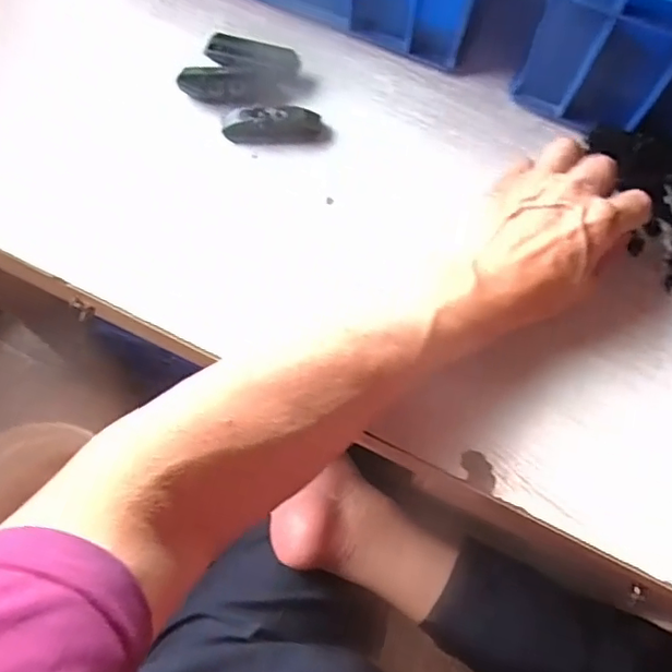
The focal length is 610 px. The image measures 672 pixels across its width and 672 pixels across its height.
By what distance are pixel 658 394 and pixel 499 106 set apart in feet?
0.788

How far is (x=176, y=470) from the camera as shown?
26.7 centimetres

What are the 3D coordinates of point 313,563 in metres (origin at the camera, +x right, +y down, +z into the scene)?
(-0.019, 0.189, 0.510)

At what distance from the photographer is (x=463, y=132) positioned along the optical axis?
1.518 ft

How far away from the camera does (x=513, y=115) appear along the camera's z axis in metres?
0.467

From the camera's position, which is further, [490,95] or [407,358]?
[490,95]

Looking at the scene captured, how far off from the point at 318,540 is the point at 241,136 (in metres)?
0.328

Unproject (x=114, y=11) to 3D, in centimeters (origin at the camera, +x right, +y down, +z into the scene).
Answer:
(-20.2, -29.5, 55.8)

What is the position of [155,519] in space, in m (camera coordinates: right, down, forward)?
(-0.077, 0.079, 0.262)

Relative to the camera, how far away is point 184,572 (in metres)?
0.279

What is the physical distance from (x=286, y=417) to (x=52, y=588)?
12.0 cm

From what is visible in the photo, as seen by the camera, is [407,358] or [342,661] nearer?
[407,358]

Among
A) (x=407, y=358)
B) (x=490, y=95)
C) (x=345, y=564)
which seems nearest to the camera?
(x=407, y=358)

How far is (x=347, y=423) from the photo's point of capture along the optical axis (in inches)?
12.89

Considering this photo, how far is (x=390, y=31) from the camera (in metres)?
0.467

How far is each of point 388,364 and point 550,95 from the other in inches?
10.35

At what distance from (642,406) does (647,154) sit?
194 millimetres

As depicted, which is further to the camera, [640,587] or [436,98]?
[436,98]

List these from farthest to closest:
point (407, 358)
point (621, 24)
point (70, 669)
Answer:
point (621, 24) > point (407, 358) > point (70, 669)

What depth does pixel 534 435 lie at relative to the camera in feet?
1.278

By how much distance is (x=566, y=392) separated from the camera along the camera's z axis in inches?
15.55

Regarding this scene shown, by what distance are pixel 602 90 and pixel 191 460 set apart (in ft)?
1.227

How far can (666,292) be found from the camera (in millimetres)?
422
